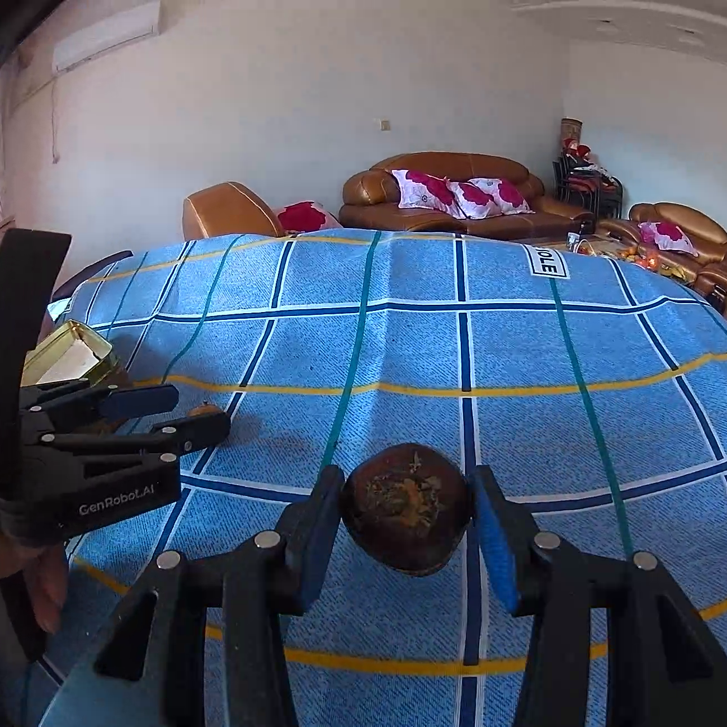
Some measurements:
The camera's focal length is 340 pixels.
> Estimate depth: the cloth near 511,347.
22.7cm
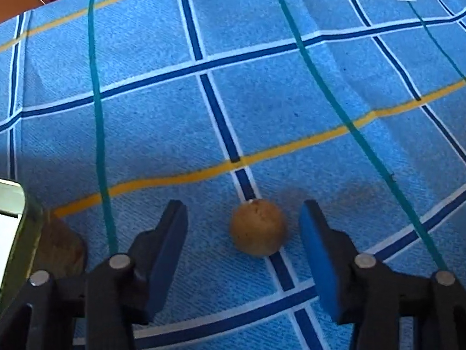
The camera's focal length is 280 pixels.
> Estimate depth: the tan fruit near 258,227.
11.6cm
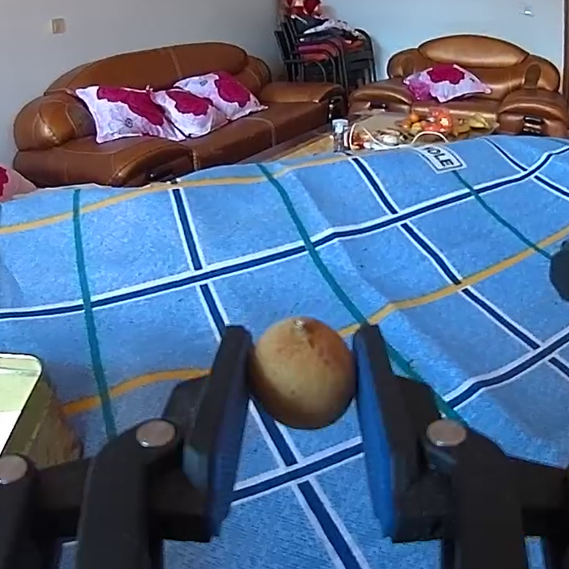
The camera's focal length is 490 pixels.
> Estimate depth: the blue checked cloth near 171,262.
31.4cm
